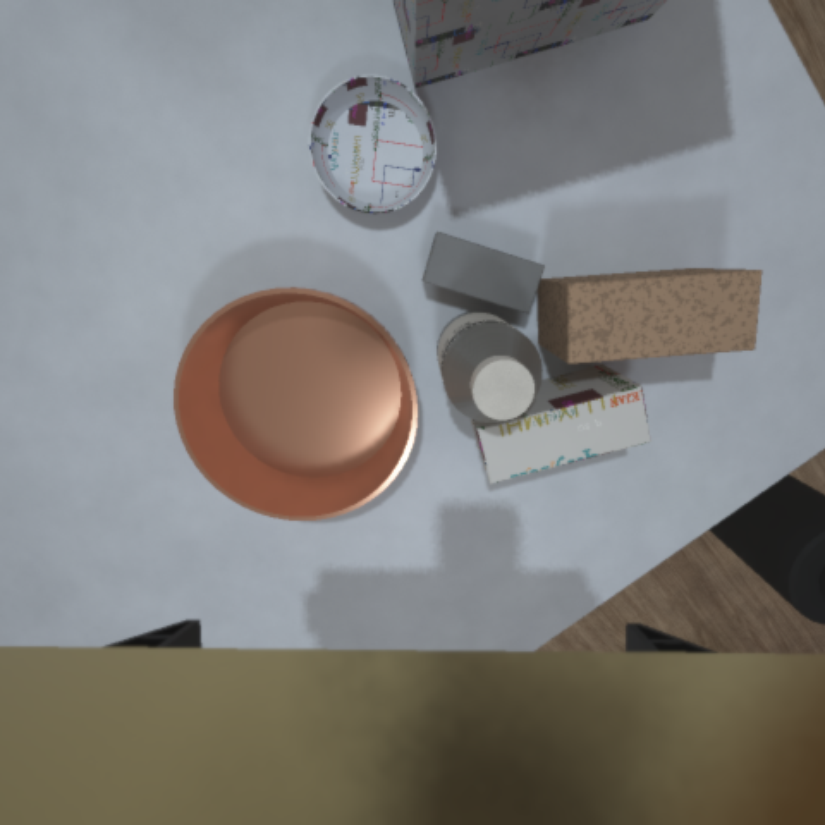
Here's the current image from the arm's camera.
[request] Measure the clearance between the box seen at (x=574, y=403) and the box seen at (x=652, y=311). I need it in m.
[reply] 0.02 meters
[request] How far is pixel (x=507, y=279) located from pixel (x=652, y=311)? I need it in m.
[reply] 0.09 meters
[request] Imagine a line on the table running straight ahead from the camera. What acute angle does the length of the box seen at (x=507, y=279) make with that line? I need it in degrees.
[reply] 74°
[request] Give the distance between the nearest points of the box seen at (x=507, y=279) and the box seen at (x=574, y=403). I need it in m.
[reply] 0.05 meters
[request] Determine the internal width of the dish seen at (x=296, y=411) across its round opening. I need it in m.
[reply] 0.14 meters
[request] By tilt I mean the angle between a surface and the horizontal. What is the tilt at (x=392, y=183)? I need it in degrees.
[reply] 0°
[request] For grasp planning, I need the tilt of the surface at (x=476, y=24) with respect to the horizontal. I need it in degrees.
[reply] 90°
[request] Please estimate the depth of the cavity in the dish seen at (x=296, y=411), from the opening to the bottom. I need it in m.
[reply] 0.05 meters
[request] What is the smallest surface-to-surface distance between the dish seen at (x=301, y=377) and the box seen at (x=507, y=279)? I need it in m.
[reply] 0.04 meters
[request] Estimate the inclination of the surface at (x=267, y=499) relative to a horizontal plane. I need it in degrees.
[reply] 84°
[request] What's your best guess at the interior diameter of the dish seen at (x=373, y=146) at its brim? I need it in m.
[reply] 0.07 meters
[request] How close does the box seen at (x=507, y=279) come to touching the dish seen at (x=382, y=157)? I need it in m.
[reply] 0.02 meters
